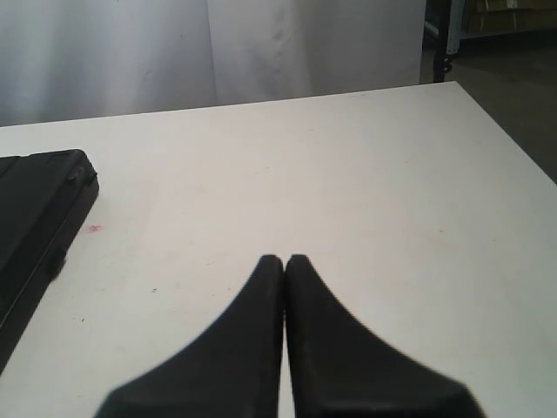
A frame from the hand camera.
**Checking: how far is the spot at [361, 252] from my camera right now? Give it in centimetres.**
38.3 centimetres.

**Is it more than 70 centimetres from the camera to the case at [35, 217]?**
No.

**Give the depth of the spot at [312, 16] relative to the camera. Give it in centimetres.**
77.4 centimetres.

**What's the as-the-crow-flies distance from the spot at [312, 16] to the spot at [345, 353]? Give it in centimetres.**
78.5 centimetres.

